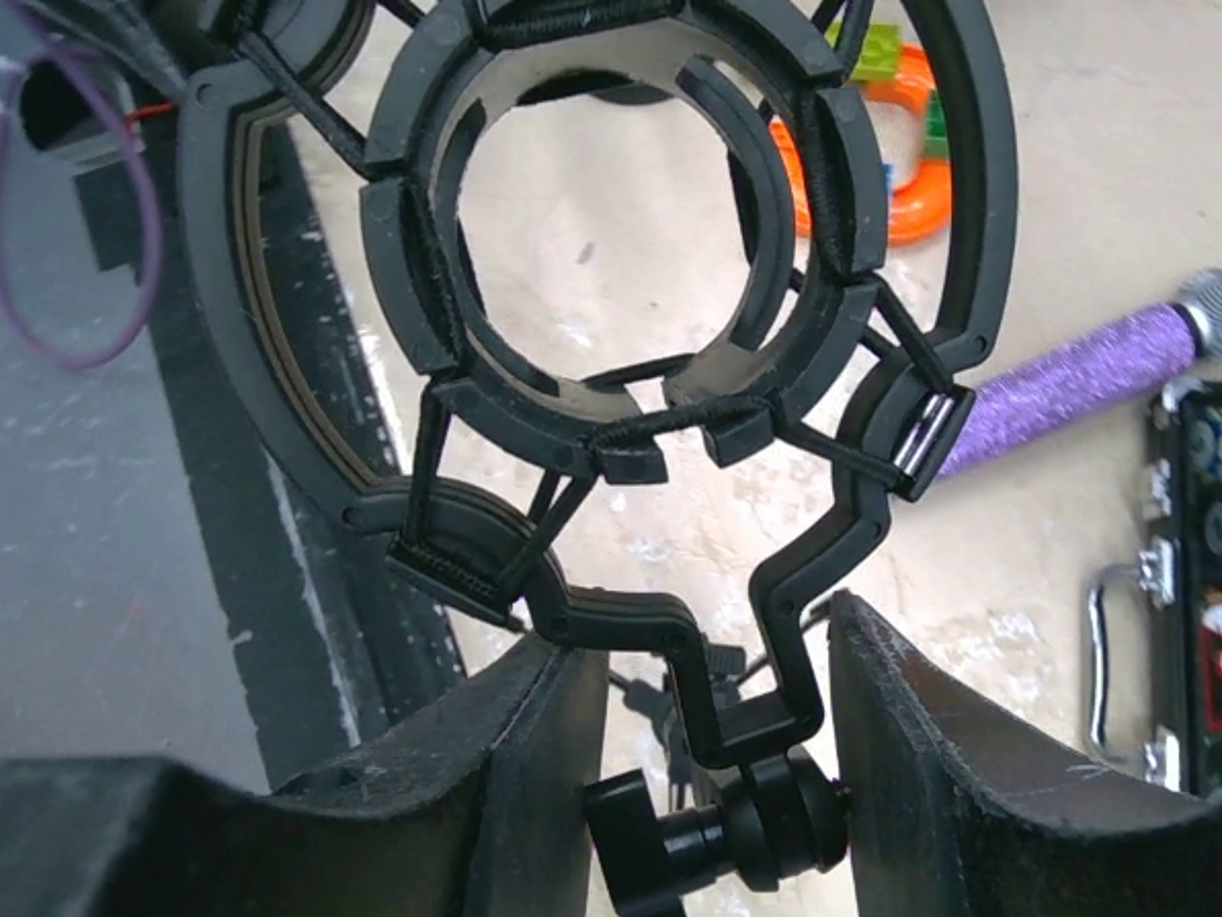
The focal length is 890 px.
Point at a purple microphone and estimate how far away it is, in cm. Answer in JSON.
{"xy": [1132, 353], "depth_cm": 46.8}
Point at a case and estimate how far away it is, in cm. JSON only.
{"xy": [1188, 758], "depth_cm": 42.9}
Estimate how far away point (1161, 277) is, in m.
0.516
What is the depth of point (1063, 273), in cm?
51.7
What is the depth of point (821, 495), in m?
0.493
